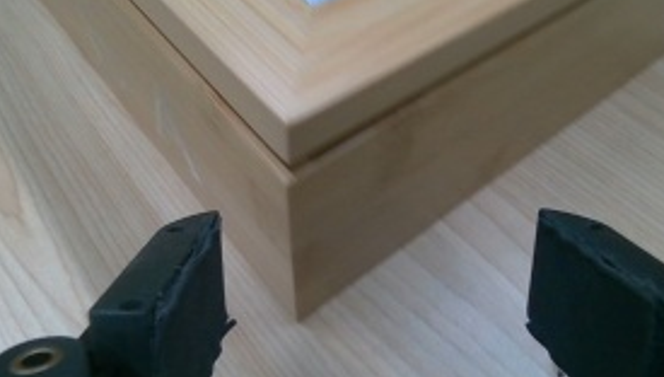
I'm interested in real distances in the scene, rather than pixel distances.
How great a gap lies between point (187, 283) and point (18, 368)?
2.3 centimetres

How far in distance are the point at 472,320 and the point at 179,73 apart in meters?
0.11

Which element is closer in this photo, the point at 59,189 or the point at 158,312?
the point at 158,312

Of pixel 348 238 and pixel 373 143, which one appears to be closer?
pixel 373 143

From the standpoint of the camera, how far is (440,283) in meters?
0.17

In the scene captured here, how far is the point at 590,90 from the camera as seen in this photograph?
20.2 centimetres

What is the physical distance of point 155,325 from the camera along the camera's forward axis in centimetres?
6.5

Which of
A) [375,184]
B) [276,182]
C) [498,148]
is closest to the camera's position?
[276,182]

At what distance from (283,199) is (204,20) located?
0.04 meters

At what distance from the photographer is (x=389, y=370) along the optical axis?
155 millimetres

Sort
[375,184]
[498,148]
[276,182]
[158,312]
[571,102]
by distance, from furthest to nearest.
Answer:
1. [571,102]
2. [498,148]
3. [375,184]
4. [276,182]
5. [158,312]

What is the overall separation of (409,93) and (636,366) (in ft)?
0.21

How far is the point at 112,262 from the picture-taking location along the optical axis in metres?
0.17

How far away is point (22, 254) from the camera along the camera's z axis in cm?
17.2

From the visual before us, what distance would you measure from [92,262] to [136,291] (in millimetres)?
115

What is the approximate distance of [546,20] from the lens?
13.0cm

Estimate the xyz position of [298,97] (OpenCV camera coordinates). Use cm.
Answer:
(-0.6, -1.6, 9.5)

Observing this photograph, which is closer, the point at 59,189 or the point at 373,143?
the point at 373,143

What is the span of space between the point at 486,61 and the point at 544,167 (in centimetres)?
9.2

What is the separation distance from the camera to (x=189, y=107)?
0.13 meters

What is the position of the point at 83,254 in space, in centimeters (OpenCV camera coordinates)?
(-8.3, 2.2, 17.3)

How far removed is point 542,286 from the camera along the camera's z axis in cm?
9.4

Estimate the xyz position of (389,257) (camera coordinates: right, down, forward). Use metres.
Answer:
(0.020, 0.023, 0.176)
